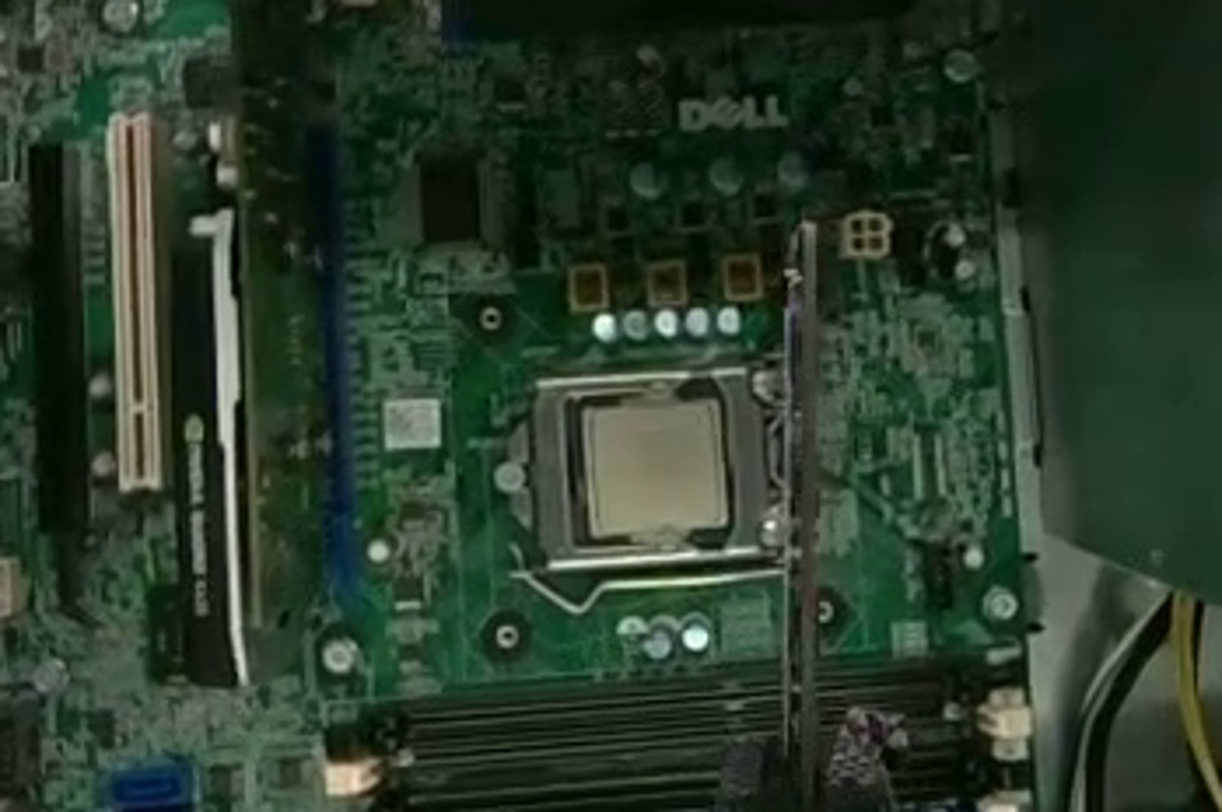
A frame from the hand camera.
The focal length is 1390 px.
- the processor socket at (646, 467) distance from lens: 32.8 centimeters
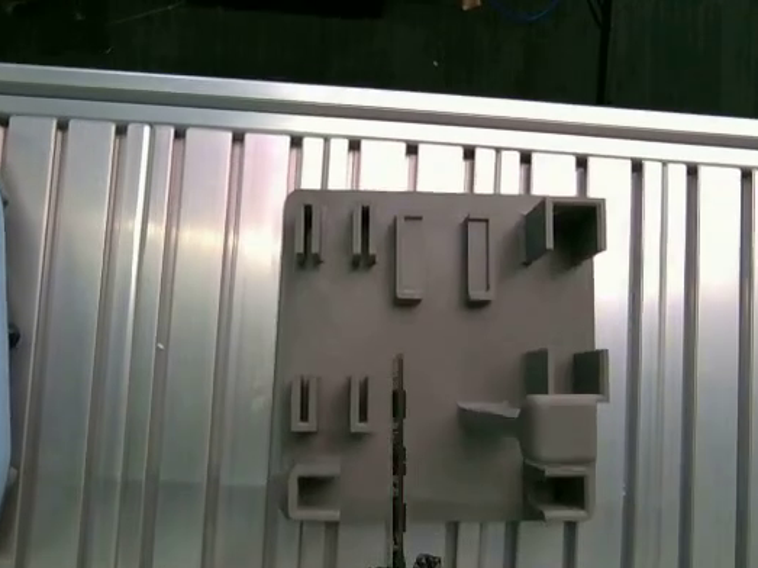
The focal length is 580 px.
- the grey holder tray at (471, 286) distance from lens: 37.2 centimeters
